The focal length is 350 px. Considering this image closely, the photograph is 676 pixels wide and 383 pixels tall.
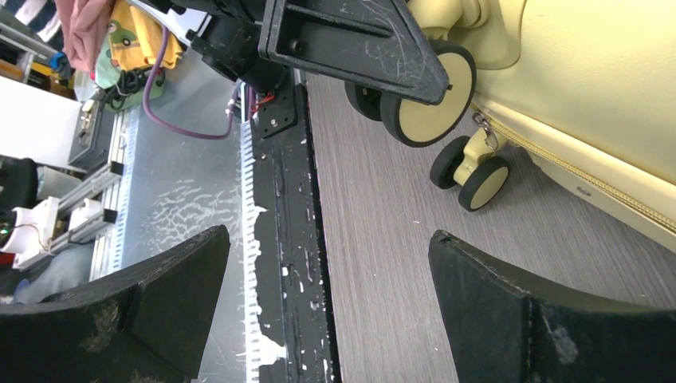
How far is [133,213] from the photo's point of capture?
690mm

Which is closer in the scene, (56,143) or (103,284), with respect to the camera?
(103,284)

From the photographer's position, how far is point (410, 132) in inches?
7.23

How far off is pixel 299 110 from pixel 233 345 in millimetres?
336

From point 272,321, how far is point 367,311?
5.17 inches

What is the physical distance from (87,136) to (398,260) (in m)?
3.414

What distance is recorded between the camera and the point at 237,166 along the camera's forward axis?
549 mm

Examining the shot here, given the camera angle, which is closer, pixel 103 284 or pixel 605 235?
pixel 103 284

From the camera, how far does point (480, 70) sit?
198mm

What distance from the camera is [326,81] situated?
0.495 m

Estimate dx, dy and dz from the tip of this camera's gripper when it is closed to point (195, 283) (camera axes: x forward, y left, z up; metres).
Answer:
(-0.034, 0.044, -0.011)

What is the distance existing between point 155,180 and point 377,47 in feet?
2.084

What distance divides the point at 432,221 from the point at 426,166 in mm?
61

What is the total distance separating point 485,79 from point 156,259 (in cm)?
19.0

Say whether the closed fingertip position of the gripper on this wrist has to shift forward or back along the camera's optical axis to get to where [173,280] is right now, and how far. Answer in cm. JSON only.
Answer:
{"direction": "back", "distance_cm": 4.9}

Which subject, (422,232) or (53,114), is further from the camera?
(53,114)

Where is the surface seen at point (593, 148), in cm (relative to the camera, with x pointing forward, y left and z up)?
(16.5, -12.5, 2.3)

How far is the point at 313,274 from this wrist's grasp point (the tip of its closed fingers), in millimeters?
276

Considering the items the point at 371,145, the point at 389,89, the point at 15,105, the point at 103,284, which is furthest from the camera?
the point at 15,105

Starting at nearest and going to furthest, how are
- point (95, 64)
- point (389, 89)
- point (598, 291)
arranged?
point (389, 89), point (598, 291), point (95, 64)

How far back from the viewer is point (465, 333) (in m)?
0.110

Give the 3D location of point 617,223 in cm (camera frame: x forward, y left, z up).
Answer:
(26.9, -22.4, -2.2)

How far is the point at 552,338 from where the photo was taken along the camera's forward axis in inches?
2.64

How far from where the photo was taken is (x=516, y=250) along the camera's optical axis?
30.3 cm

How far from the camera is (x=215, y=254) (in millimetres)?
135

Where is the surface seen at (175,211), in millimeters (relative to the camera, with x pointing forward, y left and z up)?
(609, 280, -28)

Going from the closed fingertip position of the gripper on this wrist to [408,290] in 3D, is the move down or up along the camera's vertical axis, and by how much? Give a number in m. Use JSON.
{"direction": "down", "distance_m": 0.077}
